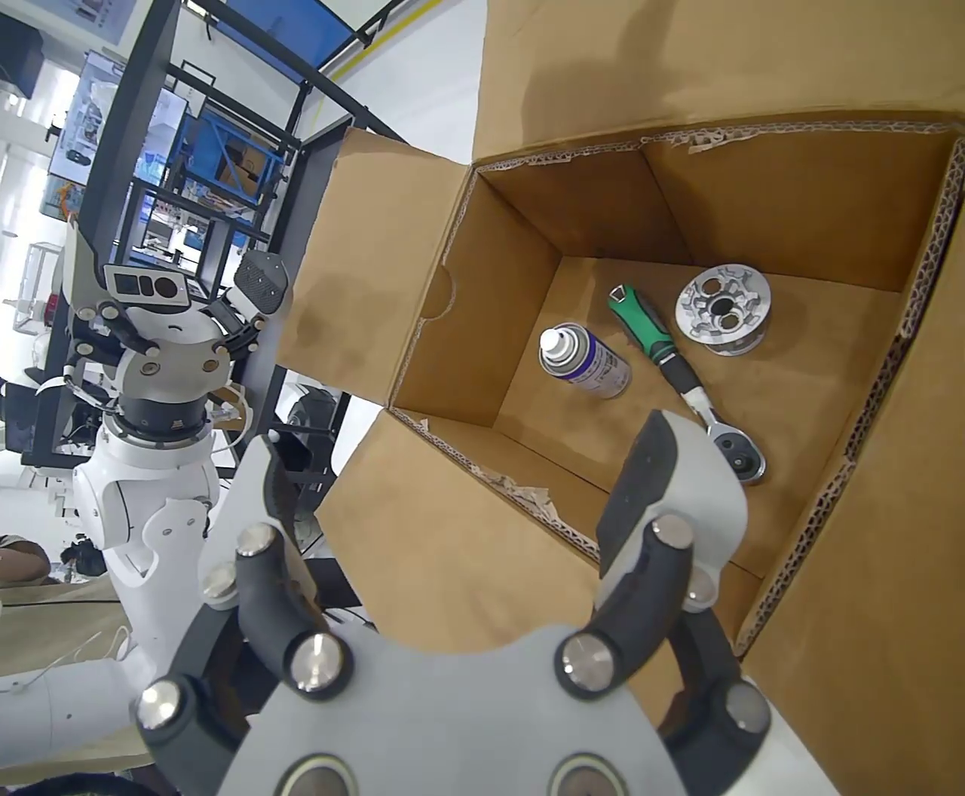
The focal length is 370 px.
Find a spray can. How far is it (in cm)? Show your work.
Pixel: (574, 355)
Endpoints: (572, 383), (595, 337)
Size in the image = √((595 - 572)² + (383 - 337)²) = 51 px
Physical size ≈ 4.0 cm
Depth = focal length × physical size / size in the image = 370 × 4.0 / 51 = 29.0 cm
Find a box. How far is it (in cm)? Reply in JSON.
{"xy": [648, 145], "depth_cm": 20.8}
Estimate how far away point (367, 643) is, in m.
0.06
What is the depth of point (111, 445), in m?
0.24
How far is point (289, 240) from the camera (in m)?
0.79
